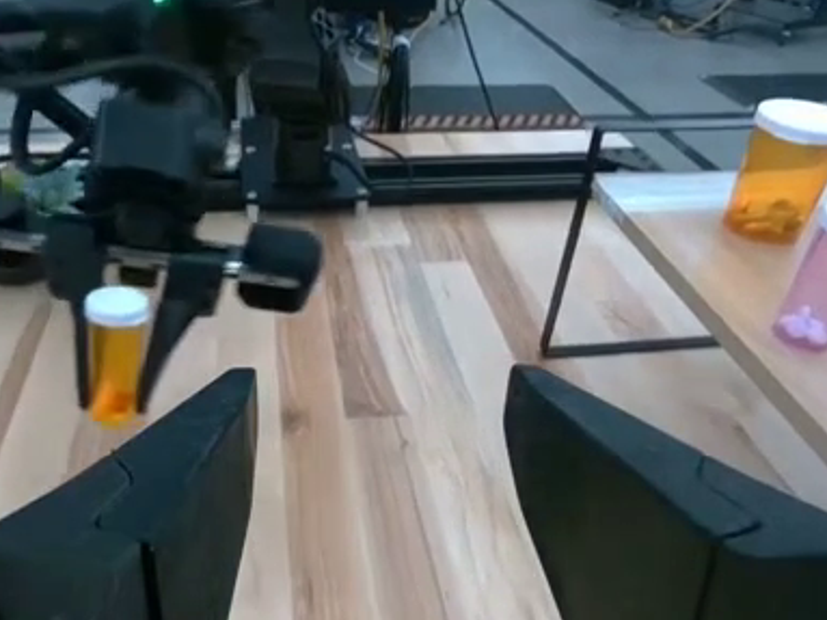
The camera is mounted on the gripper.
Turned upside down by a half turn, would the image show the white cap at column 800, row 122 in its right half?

no

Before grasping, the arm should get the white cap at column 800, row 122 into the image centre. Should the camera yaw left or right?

right

